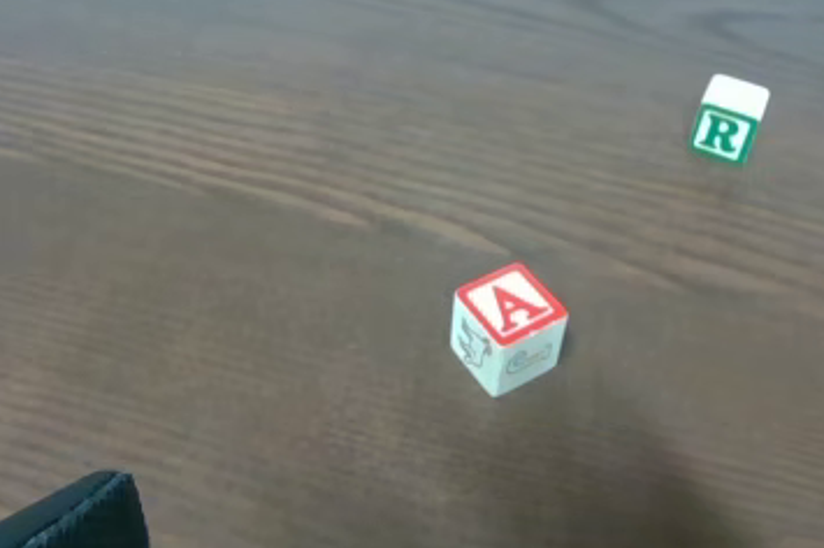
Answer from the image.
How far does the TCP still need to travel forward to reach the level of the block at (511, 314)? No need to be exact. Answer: 154 millimeters
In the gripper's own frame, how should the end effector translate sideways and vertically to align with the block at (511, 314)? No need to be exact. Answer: 10 millimeters right, 64 millimeters down
